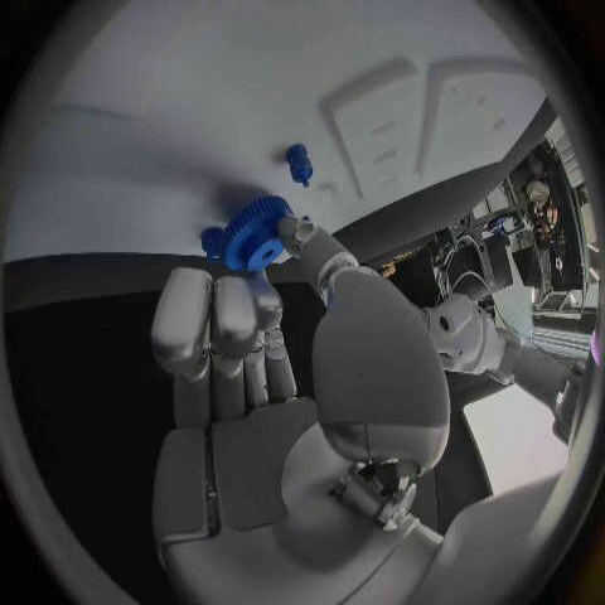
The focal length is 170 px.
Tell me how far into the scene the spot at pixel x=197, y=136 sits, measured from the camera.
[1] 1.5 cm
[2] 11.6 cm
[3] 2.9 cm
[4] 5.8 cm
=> 4
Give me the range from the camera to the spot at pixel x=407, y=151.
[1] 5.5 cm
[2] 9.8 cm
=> 2
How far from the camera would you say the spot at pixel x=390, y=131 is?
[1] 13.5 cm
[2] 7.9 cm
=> 2
